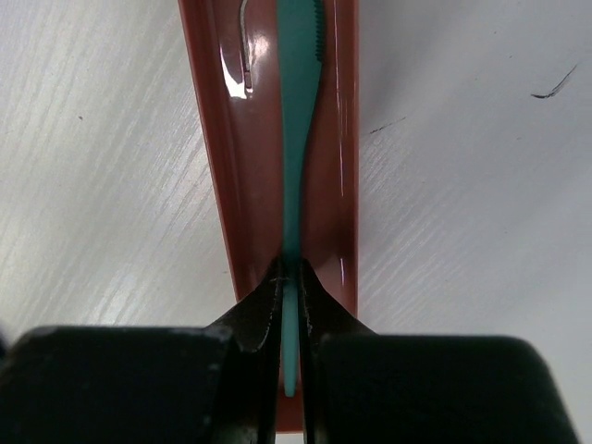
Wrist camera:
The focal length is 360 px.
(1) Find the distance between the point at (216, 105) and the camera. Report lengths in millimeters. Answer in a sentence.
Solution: From the viewpoint of this photo, the point at (216, 105) is 122 millimeters away.
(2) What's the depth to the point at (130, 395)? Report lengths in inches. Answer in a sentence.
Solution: The estimated depth of the point at (130, 395) from the camera is 1.2 inches.
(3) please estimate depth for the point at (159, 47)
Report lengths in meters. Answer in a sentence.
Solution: Measured from the camera, the point at (159, 47) is 0.115 meters away.
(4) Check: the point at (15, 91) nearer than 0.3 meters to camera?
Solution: yes
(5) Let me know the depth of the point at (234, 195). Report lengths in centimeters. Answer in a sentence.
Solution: From where the picture was taken, the point at (234, 195) is about 13.6 centimeters away.
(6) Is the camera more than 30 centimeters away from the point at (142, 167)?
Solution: no
